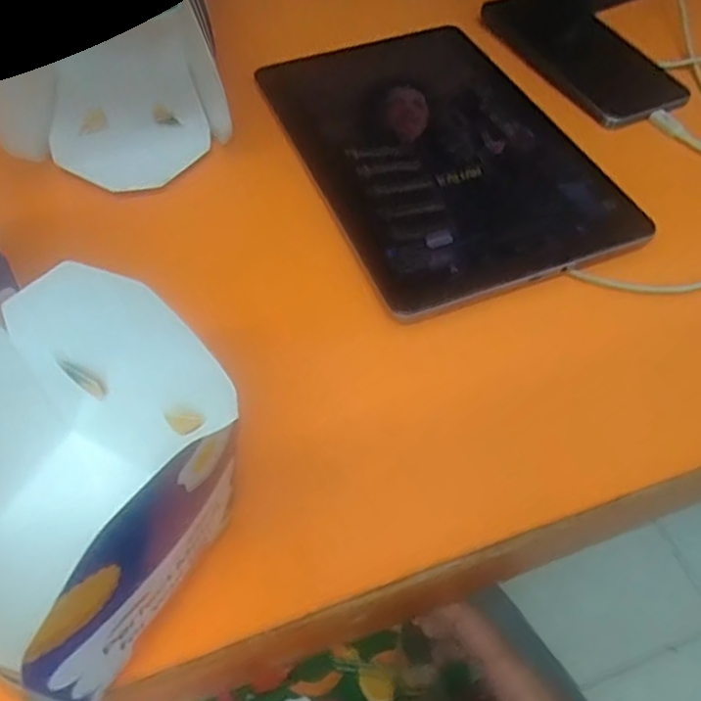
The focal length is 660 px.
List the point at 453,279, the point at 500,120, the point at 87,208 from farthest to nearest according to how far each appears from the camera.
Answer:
the point at 500,120 → the point at 87,208 → the point at 453,279

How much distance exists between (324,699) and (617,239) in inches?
14.24

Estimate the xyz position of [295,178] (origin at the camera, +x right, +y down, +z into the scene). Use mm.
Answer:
(-34, -106, 411)

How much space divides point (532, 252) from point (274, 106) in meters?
0.20

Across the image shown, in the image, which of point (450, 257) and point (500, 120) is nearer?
point (450, 257)

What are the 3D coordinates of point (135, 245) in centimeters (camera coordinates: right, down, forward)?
(-12.4, -6.1, 38.2)

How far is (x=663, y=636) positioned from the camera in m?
1.05

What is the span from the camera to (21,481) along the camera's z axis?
0.29m

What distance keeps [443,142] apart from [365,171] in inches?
2.21

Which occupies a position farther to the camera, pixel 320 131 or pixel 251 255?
pixel 320 131

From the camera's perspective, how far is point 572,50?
0.56 metres

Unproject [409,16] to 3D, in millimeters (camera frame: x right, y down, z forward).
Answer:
(50, -284, 564)

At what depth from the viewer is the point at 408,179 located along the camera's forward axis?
40.1 centimetres

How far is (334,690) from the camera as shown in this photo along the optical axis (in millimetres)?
469

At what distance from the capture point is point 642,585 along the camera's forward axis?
3.512ft

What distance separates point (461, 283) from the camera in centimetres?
35.6

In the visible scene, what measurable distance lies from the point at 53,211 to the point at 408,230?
0.21 m

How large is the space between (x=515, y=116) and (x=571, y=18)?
0.18 m

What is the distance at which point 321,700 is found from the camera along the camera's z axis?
465mm

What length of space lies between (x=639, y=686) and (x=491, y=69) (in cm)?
97.1

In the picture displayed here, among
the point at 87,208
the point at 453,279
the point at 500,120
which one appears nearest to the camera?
the point at 453,279

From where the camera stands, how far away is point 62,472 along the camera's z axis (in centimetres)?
30.3

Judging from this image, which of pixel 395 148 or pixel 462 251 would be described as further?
pixel 395 148
